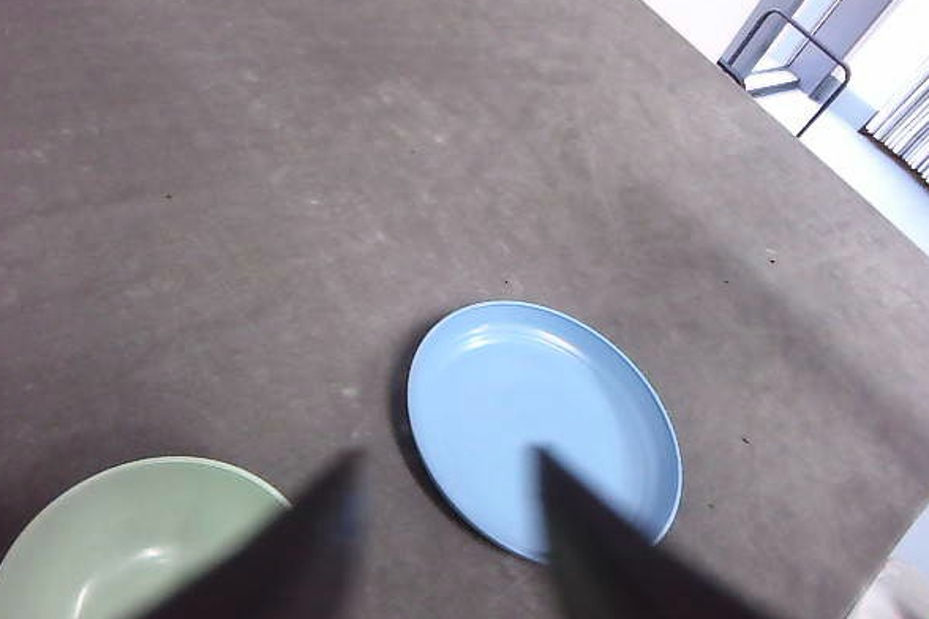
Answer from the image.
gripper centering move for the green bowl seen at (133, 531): Left: 6.1 inches / down: 6.4 inches
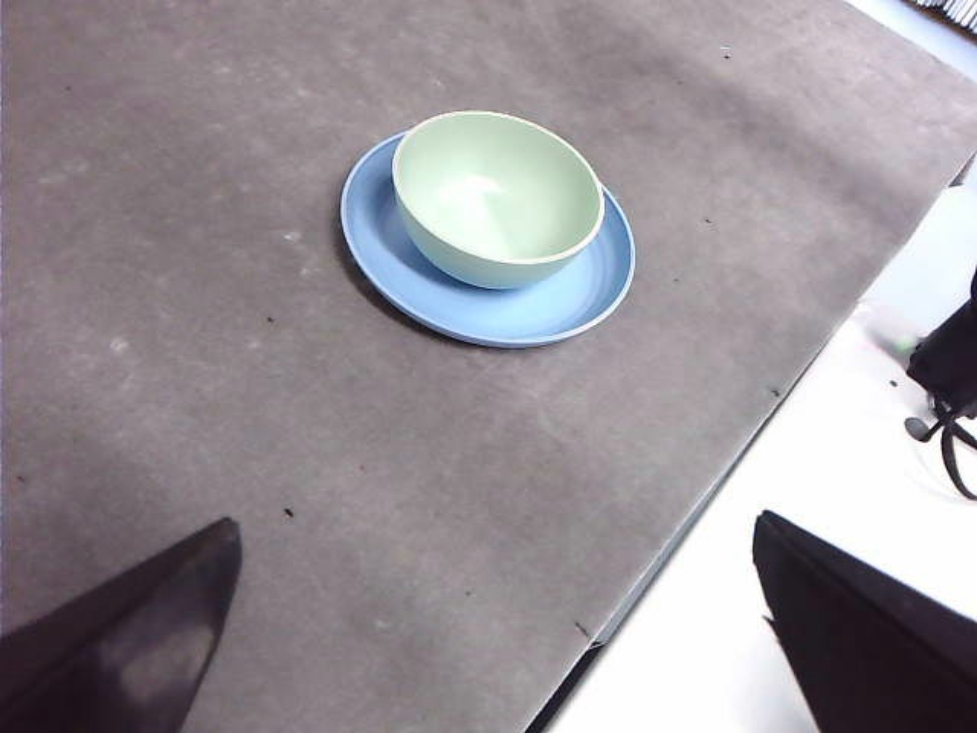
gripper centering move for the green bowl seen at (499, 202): Left: 0.0 inches / up: 0.3 inches
